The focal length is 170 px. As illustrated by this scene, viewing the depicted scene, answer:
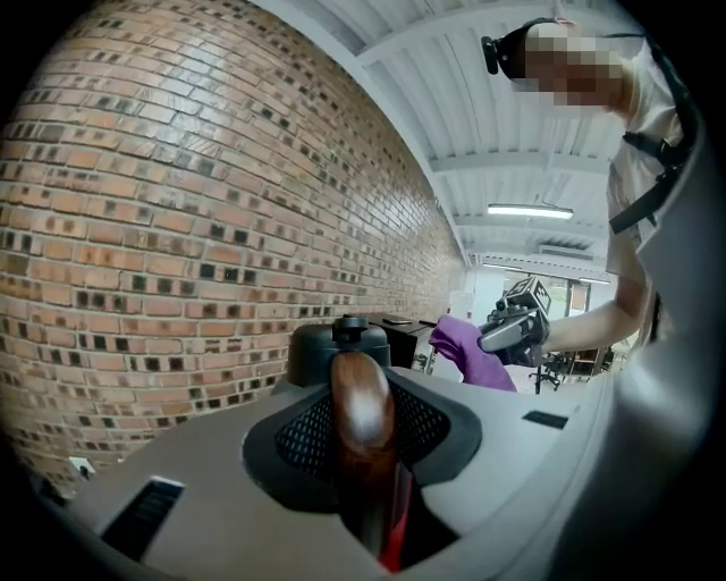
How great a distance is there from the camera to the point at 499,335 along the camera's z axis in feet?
0.67

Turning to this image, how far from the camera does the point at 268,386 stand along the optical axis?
1.993 feet

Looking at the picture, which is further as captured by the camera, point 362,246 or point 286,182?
point 362,246

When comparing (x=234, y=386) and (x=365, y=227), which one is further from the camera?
(x=365, y=227)

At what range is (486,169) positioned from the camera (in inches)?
58.42

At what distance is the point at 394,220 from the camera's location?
1193mm

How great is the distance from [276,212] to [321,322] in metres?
0.52

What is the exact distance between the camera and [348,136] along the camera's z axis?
744 mm

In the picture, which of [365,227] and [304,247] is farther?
[365,227]

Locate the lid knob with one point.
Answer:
(349, 328)

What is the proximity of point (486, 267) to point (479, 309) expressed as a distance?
4.572 feet

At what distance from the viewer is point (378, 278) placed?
1129 millimetres

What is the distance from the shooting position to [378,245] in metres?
1.07

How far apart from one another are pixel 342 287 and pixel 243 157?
697mm

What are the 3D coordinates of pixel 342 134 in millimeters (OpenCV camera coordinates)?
(-78, -773, 710)

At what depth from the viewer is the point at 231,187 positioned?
0.42m

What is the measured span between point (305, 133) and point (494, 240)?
5.11 meters

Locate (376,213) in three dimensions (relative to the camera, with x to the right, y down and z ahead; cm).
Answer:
(11.7, -43.9, 101.5)
